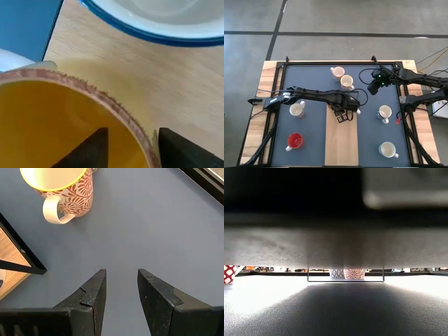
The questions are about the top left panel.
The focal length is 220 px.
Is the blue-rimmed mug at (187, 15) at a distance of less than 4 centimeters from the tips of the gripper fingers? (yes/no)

No.

